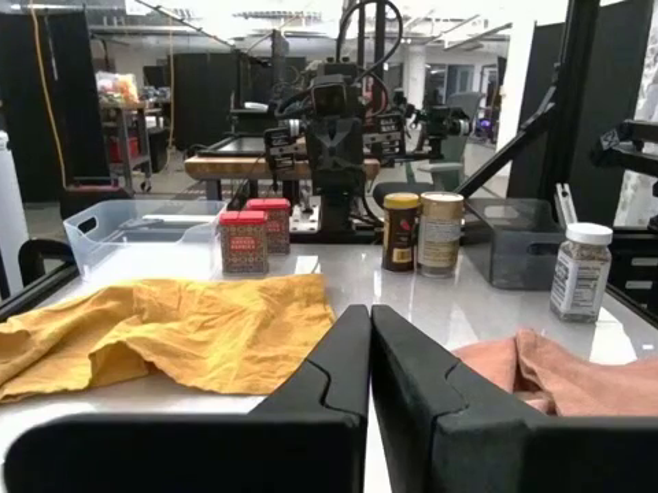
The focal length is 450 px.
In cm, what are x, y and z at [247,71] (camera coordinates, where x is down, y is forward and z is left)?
(-118.7, 302.5, 55.4)

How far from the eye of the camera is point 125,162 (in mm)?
4058

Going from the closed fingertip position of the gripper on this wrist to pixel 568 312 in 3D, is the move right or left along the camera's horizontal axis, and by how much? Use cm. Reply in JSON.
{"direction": "right", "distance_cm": 26.0}

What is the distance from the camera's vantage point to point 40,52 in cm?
329.3

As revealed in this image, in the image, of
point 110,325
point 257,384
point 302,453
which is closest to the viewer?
point 302,453

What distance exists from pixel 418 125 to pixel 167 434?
7.209 feet

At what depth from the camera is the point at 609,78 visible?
274.0 centimetres

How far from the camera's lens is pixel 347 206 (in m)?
0.76

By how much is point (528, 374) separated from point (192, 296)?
354 mm

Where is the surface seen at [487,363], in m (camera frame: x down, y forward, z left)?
(0.101, 0.380, -0.136)

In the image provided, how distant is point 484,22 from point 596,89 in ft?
4.84

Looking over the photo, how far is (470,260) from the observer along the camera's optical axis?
2.237 feet

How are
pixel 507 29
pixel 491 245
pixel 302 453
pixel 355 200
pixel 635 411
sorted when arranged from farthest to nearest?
pixel 507 29 > pixel 355 200 > pixel 491 245 > pixel 635 411 > pixel 302 453

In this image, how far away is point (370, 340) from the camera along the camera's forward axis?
0.278 ft

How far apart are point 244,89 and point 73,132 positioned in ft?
4.97

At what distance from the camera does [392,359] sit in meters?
0.08

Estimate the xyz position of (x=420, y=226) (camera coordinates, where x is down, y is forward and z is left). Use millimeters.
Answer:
(-28, 624, -128)

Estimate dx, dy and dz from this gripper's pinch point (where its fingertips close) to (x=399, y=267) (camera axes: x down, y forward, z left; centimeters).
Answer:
(1.1, 53.8, -9.2)

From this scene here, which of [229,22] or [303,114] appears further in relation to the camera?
[229,22]

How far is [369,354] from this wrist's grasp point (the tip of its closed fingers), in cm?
3.0

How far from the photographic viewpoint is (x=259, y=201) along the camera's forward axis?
2.277 feet

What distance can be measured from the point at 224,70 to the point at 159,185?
163.7 cm

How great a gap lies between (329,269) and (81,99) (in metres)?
3.57

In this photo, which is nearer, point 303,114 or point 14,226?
point 303,114

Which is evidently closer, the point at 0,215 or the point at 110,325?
the point at 110,325

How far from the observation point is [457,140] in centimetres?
190.4

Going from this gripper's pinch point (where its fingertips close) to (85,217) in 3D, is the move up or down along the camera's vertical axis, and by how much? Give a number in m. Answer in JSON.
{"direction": "up", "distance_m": 0.061}
